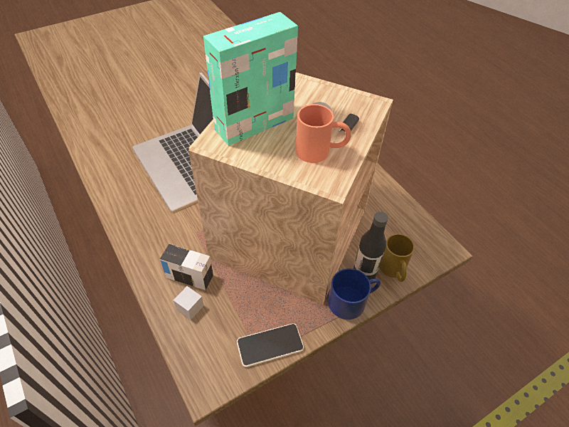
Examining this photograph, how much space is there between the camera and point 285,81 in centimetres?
87.6

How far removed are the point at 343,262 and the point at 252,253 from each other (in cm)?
25.7

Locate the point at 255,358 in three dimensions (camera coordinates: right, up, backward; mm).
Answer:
(-64, -319, -1019)

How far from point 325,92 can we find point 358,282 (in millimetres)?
449

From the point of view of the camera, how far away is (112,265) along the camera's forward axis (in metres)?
1.929

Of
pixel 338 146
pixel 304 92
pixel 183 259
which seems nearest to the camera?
pixel 338 146

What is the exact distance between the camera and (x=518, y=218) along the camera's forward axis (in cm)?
214.4

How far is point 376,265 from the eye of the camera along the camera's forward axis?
3.589 ft

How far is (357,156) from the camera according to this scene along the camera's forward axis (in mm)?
896

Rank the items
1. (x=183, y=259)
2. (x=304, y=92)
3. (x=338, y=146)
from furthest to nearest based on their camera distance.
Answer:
(x=183, y=259)
(x=304, y=92)
(x=338, y=146)

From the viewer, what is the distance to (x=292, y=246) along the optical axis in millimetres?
985

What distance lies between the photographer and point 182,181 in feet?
4.400

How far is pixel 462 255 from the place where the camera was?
1216mm

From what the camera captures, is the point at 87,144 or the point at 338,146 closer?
the point at 338,146

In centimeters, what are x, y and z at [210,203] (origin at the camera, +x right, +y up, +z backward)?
(-16.1, 2.1, -99.9)

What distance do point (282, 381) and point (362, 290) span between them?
2.291 ft

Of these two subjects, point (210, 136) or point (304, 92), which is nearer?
point (210, 136)

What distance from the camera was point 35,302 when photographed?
2.807ft

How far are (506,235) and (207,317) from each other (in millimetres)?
1551

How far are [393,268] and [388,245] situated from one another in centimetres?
6.2

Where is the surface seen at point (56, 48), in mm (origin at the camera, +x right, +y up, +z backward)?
(-876, 633, -1775)

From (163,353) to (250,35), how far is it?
2.280 feet

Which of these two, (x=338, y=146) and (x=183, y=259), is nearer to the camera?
(x=338, y=146)
